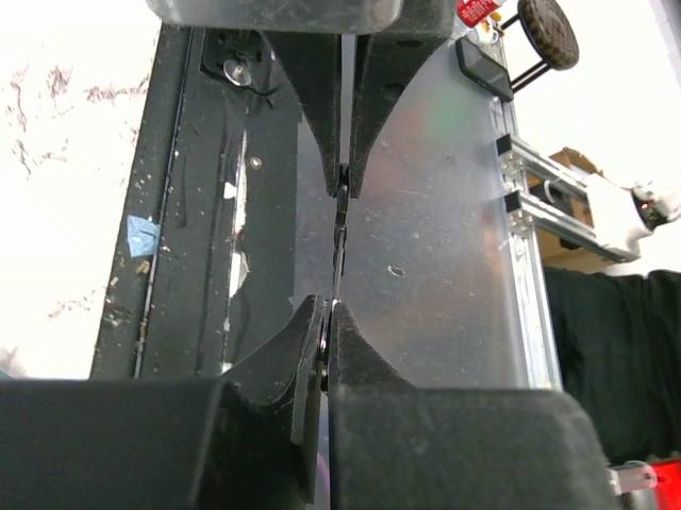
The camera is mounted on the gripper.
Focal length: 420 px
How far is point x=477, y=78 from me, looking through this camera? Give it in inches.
Around 28.8 inches

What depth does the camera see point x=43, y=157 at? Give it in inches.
Around 11.8 inches

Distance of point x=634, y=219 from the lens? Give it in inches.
Around 33.1 inches

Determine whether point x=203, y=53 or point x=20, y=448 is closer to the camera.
Point x=20, y=448

